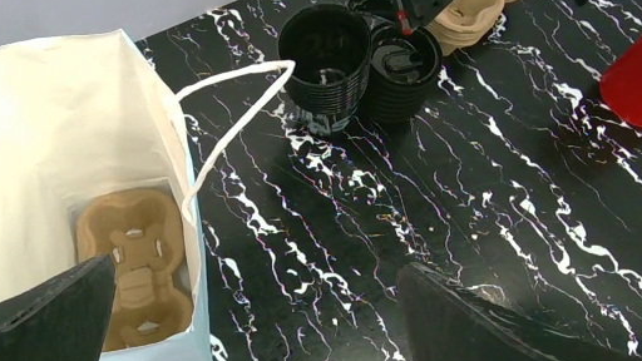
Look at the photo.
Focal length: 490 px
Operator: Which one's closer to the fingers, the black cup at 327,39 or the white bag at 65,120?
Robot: the white bag
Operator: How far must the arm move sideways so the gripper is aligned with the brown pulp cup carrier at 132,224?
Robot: left by 14.2 centimeters
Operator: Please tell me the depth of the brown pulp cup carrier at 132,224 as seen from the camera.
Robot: 53.0 centimeters
